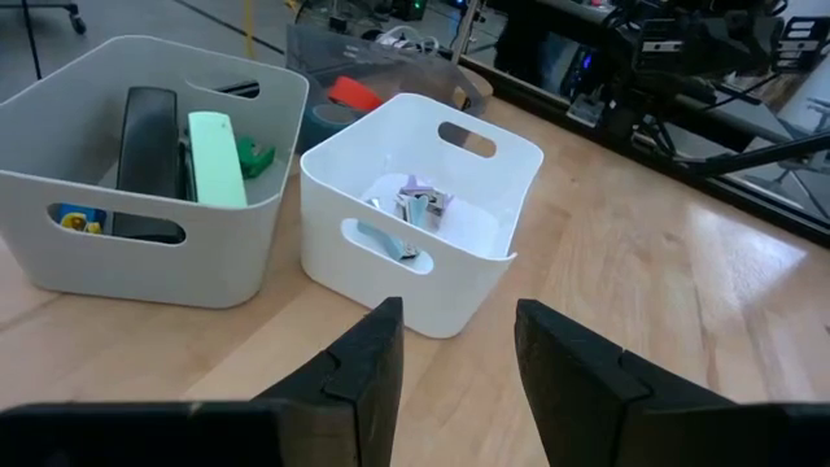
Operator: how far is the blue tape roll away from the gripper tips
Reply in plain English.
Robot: That's about 35.8 cm.
